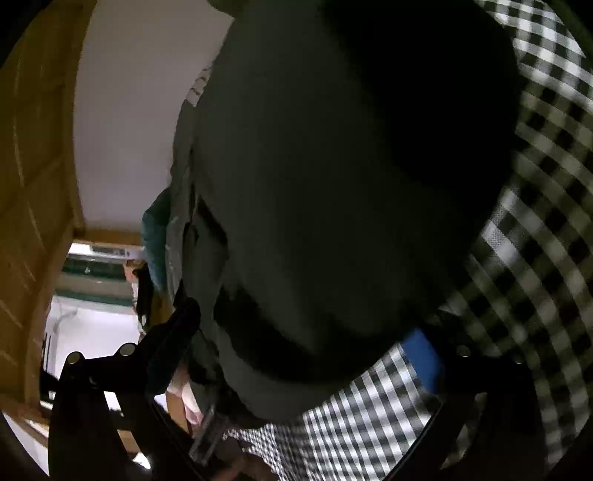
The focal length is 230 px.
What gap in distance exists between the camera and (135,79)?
0.60m

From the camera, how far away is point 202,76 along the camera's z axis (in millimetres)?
729

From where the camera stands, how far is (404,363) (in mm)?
106

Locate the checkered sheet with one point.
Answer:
[537,241]

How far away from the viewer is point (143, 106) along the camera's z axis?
2.336 ft

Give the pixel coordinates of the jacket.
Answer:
(334, 185)
